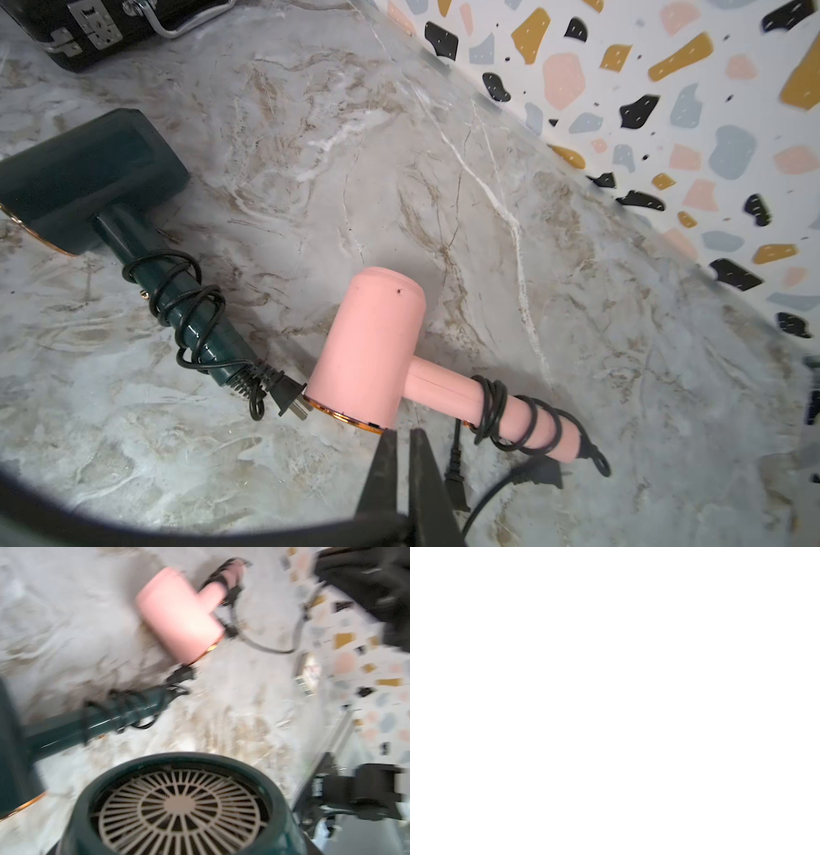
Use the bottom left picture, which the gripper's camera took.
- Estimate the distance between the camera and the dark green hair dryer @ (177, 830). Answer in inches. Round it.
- 3 in
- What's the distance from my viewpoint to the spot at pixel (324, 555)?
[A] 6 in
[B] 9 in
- [B] 9 in
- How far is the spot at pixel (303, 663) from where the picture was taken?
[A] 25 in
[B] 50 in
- [A] 25 in
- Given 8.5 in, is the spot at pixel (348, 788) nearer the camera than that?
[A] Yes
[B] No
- [B] No
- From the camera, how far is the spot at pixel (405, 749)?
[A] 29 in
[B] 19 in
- [A] 29 in
